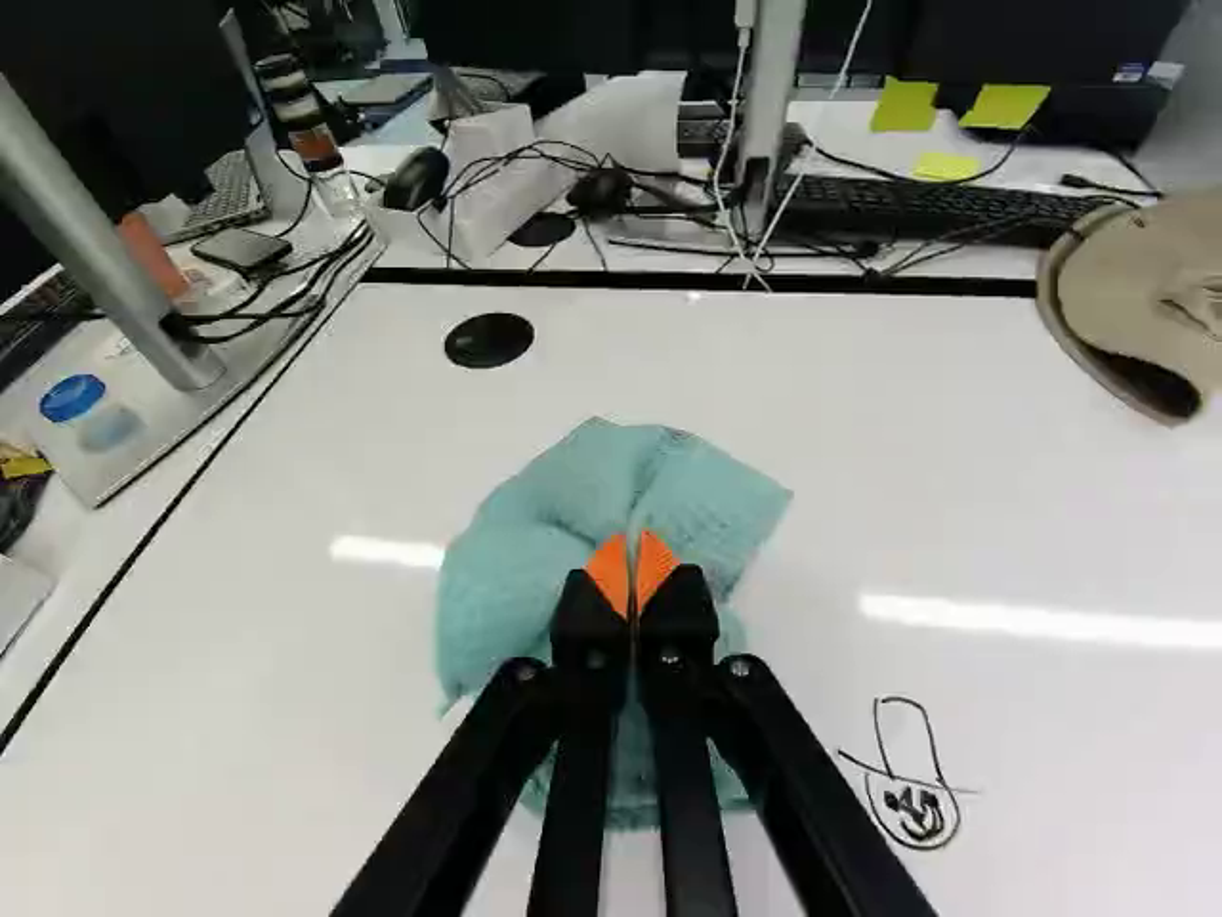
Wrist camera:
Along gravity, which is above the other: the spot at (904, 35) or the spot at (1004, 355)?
The spot at (904, 35).
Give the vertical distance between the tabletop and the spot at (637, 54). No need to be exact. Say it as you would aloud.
Six inches.
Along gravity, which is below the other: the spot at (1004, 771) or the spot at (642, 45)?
The spot at (1004, 771).
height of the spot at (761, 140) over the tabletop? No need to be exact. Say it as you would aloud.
Four inches.
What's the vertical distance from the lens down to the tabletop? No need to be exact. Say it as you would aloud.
Eleven inches.
